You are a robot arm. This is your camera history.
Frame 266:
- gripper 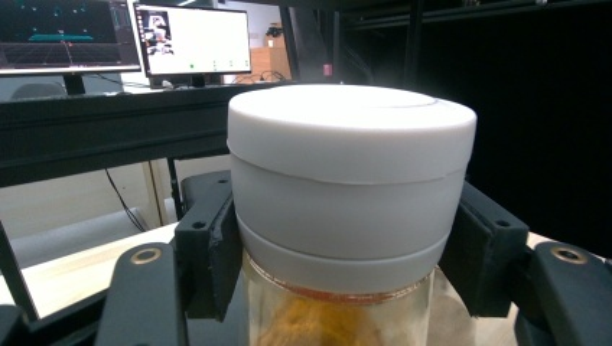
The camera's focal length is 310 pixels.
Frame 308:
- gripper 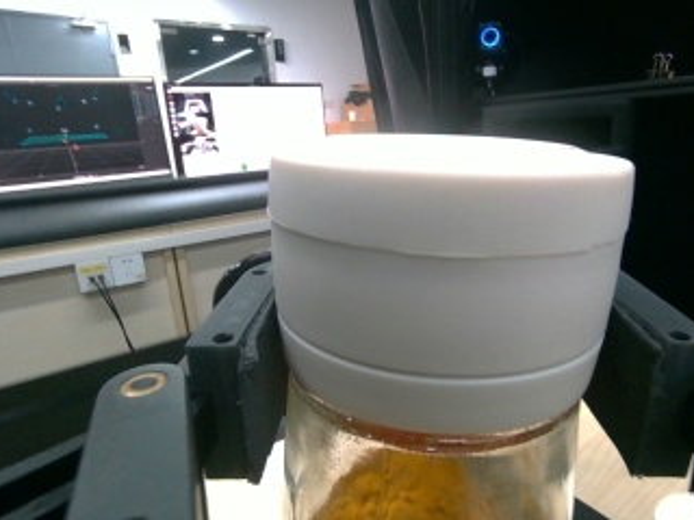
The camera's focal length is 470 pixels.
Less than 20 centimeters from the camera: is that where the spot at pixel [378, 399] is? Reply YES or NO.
YES.
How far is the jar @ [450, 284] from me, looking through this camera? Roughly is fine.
About 6 centimeters.
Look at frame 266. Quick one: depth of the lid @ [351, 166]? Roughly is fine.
About 6 centimeters.
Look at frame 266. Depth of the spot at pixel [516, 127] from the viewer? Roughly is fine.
About 109 centimeters.
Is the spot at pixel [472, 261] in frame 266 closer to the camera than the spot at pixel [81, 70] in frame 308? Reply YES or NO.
YES.
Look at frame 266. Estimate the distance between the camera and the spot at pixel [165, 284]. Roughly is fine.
About 6 centimeters.
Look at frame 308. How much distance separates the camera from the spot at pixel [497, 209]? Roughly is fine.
About 6 centimeters.
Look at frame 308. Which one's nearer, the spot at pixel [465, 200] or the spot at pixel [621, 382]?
The spot at pixel [465, 200].
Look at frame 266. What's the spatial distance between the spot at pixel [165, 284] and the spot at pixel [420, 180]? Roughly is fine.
About 5 centimeters.
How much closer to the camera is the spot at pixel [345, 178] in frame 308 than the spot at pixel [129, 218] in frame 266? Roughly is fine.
143 centimeters.
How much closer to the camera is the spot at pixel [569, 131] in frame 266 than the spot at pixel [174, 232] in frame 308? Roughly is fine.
50 centimeters.
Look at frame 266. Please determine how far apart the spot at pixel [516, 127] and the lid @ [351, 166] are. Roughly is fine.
About 127 centimeters.
